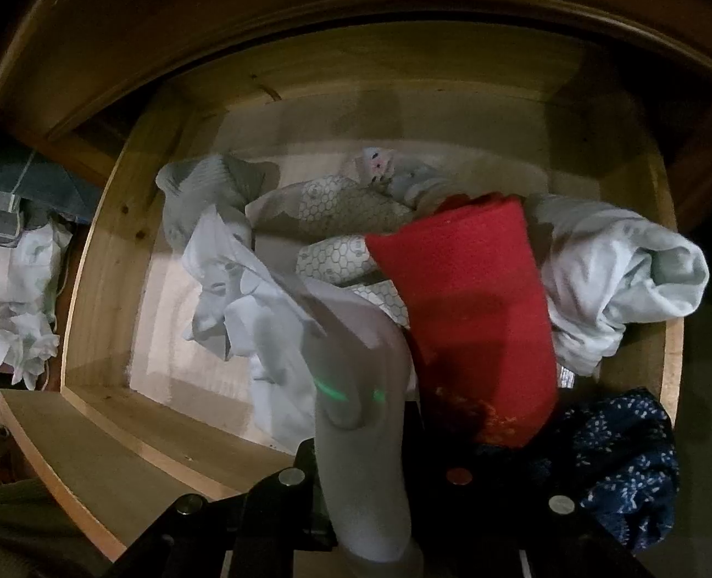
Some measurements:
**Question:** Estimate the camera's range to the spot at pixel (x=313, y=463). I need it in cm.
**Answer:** 8.4 centimetres

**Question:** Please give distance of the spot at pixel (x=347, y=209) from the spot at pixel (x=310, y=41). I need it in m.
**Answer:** 0.146 metres

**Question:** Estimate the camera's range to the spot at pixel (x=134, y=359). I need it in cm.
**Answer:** 24.7 centimetres

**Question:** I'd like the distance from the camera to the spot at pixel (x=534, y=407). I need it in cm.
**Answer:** 9.7 centimetres

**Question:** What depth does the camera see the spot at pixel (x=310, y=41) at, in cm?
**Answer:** 19.5 centimetres

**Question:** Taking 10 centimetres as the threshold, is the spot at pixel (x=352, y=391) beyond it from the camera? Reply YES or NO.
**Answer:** NO

